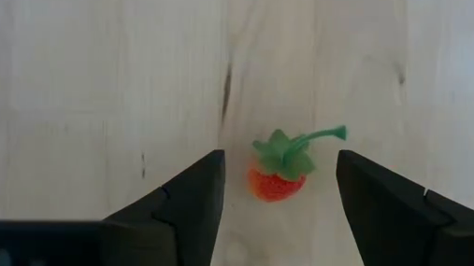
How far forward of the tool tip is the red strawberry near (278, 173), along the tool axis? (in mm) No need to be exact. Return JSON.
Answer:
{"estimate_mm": 26}
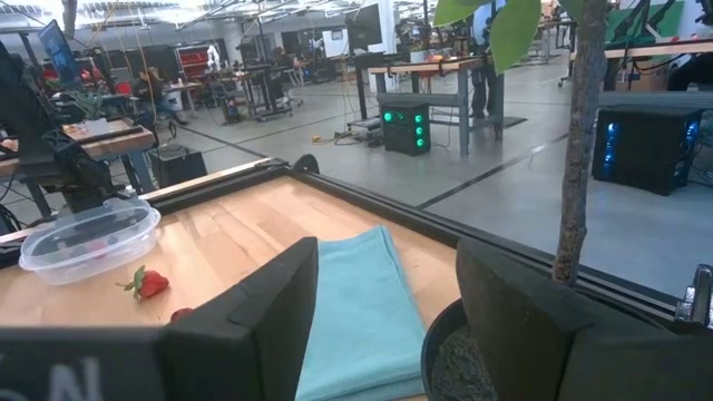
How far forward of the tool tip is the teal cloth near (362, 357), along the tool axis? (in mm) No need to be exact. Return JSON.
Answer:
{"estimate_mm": 138}
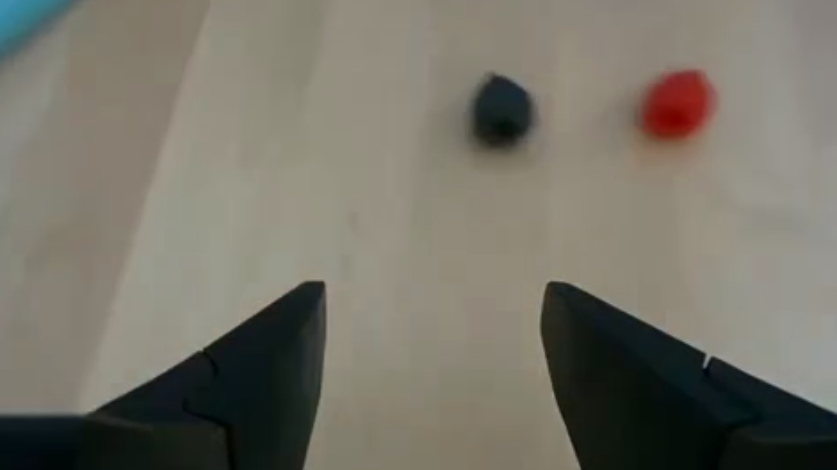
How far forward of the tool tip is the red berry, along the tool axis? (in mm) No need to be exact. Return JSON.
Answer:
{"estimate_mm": 108}
